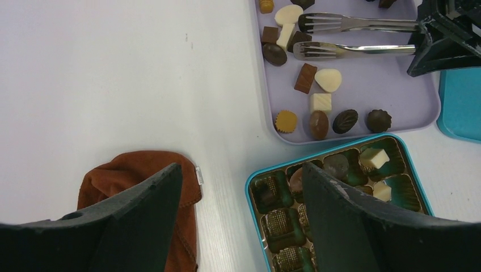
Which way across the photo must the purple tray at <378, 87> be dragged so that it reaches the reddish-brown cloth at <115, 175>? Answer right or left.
left
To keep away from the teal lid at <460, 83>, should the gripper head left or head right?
left
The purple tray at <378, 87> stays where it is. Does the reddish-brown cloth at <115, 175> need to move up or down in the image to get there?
up
